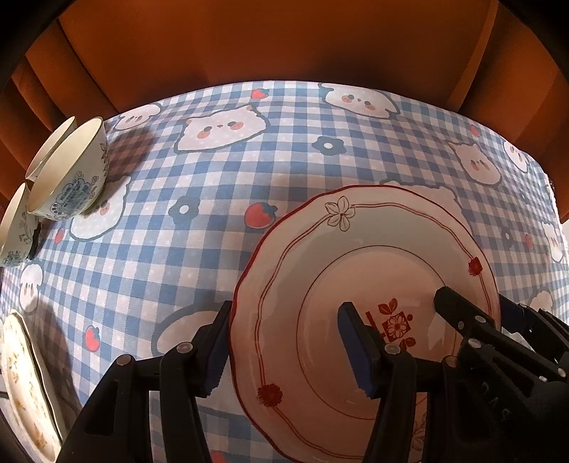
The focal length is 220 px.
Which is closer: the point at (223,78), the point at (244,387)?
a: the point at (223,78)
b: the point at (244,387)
b

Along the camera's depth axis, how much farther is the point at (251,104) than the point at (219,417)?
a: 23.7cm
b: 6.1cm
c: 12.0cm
c

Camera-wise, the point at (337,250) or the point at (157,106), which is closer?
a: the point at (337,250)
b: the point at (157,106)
a

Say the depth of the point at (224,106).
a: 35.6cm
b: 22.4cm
b

